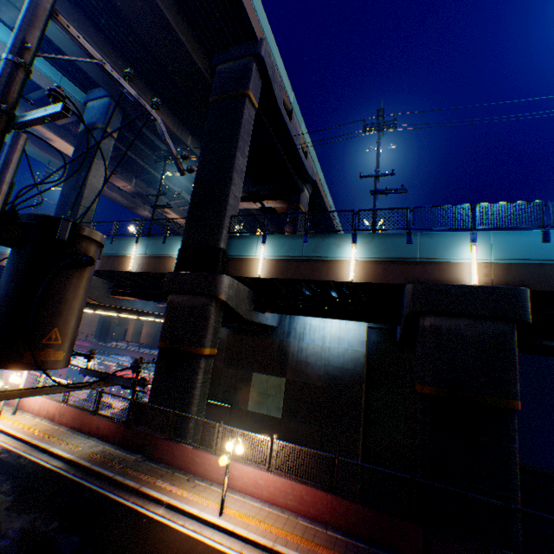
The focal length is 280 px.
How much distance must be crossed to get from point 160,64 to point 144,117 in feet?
16.9

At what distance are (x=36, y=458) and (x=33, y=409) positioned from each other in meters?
5.74

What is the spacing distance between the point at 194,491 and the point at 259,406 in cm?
1243

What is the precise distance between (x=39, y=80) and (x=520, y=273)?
121ft

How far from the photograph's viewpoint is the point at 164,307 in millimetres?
30141

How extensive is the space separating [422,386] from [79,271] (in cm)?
1219

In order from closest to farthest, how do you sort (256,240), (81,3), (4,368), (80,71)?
(4,368), (256,240), (81,3), (80,71)

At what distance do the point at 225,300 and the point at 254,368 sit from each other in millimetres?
10233

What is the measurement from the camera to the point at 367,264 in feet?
44.9

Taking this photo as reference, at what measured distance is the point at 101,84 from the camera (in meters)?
22.5

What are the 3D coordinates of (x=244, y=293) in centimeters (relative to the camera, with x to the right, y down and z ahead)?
(-210, 109, 1792)

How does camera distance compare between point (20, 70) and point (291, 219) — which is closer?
point (20, 70)

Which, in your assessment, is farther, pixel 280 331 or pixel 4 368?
pixel 280 331

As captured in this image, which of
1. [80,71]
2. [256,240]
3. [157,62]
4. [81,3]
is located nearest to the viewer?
[256,240]

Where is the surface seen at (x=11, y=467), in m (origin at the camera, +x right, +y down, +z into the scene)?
(-10.59, 7.62, 11.05)

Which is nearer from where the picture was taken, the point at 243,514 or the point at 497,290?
the point at 243,514

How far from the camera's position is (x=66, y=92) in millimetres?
25672

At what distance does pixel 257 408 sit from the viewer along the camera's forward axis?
2281 centimetres

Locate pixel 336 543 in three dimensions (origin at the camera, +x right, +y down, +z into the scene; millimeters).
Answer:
(1912, 8581, 8930)

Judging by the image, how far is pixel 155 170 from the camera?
33.7m

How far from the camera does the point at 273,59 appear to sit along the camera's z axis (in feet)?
67.2

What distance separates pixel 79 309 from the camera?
10.5 ft

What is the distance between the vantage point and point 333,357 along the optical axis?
71.0 feet
